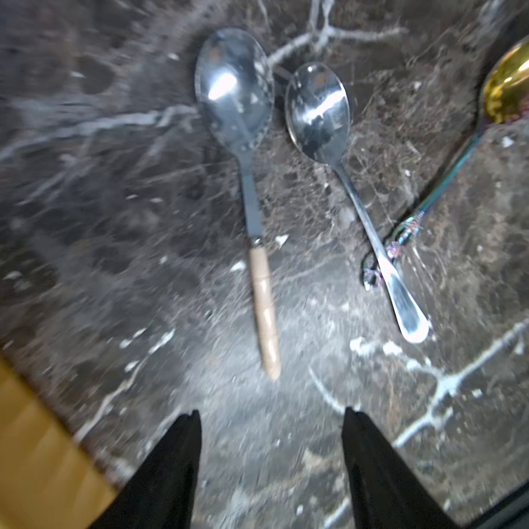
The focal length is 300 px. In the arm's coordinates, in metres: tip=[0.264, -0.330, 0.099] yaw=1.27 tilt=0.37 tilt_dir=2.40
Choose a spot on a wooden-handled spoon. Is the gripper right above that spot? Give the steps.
Wooden-handled spoon: at (263, 302)
Where the gripper would land: (245, 327)
Gap right in the picture ~ 0.010 m
Gap up in the picture ~ 0.017 m
Picture right, in the arm's axes = (cos(yaw), sin(yaw)) = (cos(1.27), sin(1.27)) = (0.296, 0.955)
Picture up, in the arm's axes = (-sin(yaw), cos(yaw)) = (-0.955, 0.296)
Move = gap right * picture right + gap up * picture up = 0.010 * (0.296, 0.955) + 0.017 * (-0.955, 0.296) = (-0.013, 0.015) m
New position = tip + move = (0.264, -0.330) + (-0.013, 0.015) = (0.251, -0.315) m
Length of the move = sqrt((-0.013)**2 + 0.015**2) = 0.01985 m
Lined up (within 0.02 m)? 0.01985 < 0.02, so yes
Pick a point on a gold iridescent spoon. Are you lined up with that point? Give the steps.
Gold iridescent spoon: at (524, 77)
Where the gripper would land: (245, 327)
Gap right in the picture ~ 0.155 m
Gap up in the picture ~ 0.132 m
Picture right, in the arm's axes = (cos(yaw), sin(yaw)) = (cos(1.27), sin(1.27)) = (0.296, 0.955)
Picture up, in the arm's axes = (-sin(yaw), cos(yaw)) = (-0.955, 0.296)
Move = gap right * picture right + gap up * picture up = 0.155 * (0.296, 0.955) + 0.132 * (-0.955, 0.296) = (-0.080, 0.187) m
New position = tip + move = (0.264, -0.330) + (-0.080, 0.187) = (0.184, -0.143) m
Length of the move = sqrt((-0.080)**2 + 0.187**2) = 0.203 m
Lined up (within 0.02 m)? 0.203 >= 0.02, so no
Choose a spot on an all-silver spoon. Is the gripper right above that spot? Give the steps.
All-silver spoon: at (318, 114)
Where the gripper would land: (245, 327)
Gap right in the picture ~ 0.039 m
Gap up in the picture ~ 0.111 m
Picture right, in the arm's axes = (cos(yaw), sin(yaw)) = (cos(1.27), sin(1.27)) = (0.296, 0.955)
Picture up, in the arm's axes = (-sin(yaw), cos(yaw)) = (-0.955, 0.296)
Move = gap right * picture right + gap up * picture up = 0.039 * (0.296, 0.955) + 0.111 * (-0.955, 0.296) = (-0.094, 0.070) m
New position = tip + move = (0.264, -0.330) + (-0.094, 0.070) = (0.170, -0.260) m
Length of the move = sqrt((-0.094)**2 + 0.070**2) = 0.117 m
Lined up (within 0.02 m)? 0.117 >= 0.02, so no
